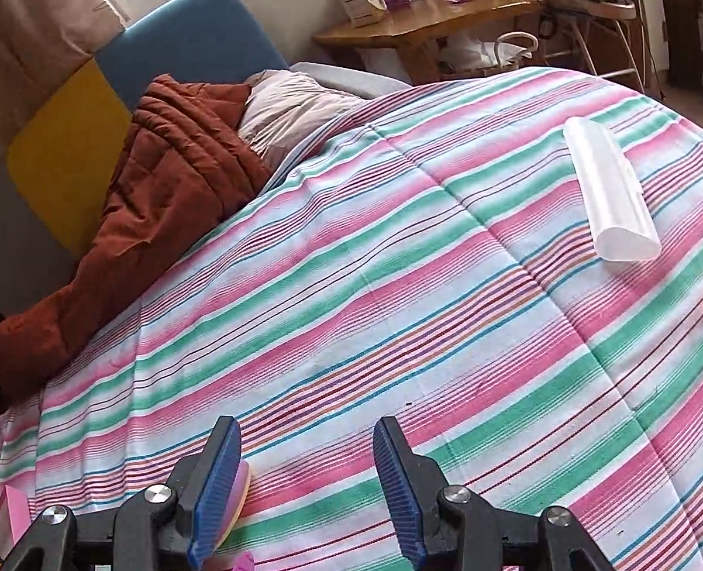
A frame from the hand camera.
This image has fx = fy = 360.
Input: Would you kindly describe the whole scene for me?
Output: A gripper reaches over a large surface covered in a striped pink, green, blue and white cloth, with a white, translucent-looking elongated object lying towards the right. A rust-coloured padded cover is bunched up on the left, near blue and yellow panels. A wooden table stands in the background.
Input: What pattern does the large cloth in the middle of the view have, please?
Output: Multicoloured stripes
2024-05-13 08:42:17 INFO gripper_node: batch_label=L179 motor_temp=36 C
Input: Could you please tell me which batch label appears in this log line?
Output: The batch label in the log line is L179.
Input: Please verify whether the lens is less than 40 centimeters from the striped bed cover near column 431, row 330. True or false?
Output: True
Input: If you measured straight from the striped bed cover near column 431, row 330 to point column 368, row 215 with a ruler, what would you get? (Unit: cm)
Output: 13.1 centimeters
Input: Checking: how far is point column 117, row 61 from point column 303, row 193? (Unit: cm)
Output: 72.2 centimeters
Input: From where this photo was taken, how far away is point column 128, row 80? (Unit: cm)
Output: 63.6 centimeters
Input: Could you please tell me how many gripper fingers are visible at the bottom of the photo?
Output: Two gripper fingers
